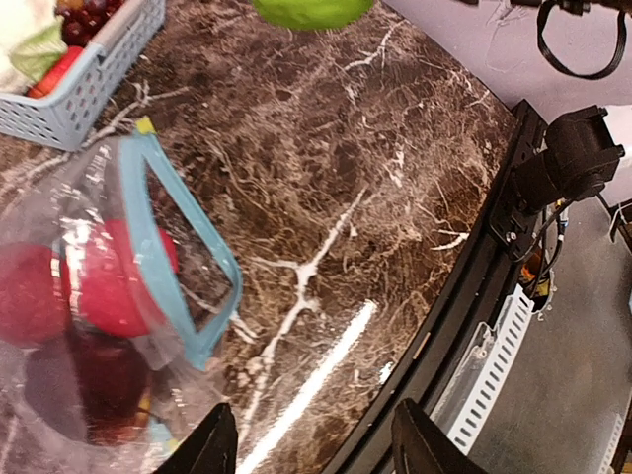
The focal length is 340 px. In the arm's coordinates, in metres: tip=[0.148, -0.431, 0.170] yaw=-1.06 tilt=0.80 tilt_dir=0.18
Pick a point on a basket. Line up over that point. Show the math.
Basket: at (57, 120)
Spot straight below the gripper: (248, 377)
Gap right in the image ≈ -0.161 m
Gap up in the image ≈ 0.167 m
Image right, in the arm's axes = (cos(yaw), sin(yaw)) = (cos(-1.06), sin(-1.06)) = (0.489, -0.872)
Image up, in the arm's axes = (-sin(yaw), cos(yaw)) = (0.872, 0.489)
Move = gap right × image right + gap up × image up = -0.161 × (0.489, -0.872) + 0.167 × (0.872, 0.489) = (0.067, 0.222) m
Goal = tip + move = (0.148, -0.431) + (0.067, 0.222) = (0.215, -0.209) m
Distance to move = √(0.067² + 0.222²) = 0.232 m
Lined up before the move (within 0.02 m)? 0.232 ≥ 0.02, so no
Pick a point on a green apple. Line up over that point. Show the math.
Green apple: at (290, 14)
Spot straight below the gripper: (248, 377)
Gap right in the image ≈ -0.009 m, after correcting for the viewing angle (in raw pixels, the point is right of the landing spot)
Gap up in the image ≈ 0.172 m
Image right, in the arm's axes = (cos(yaw), sin(yaw)) = (cos(-1.06), sin(-1.06)) = (0.489, -0.872)
Image up, in the arm's axes = (-sin(yaw), cos(yaw)) = (0.872, 0.489)
Move = gap right × image right + gap up × image up = -0.009 × (0.489, -0.872) + 0.172 × (0.872, 0.489) = (0.146, 0.092) m
Goal = tip + move = (0.148, -0.431) + (0.146, 0.092) = (0.294, -0.339) m
Distance to move = √(0.146² + 0.092²) = 0.173 m
Lined up before the move (within 0.02 m)? 0.173 ≥ 0.02, so no
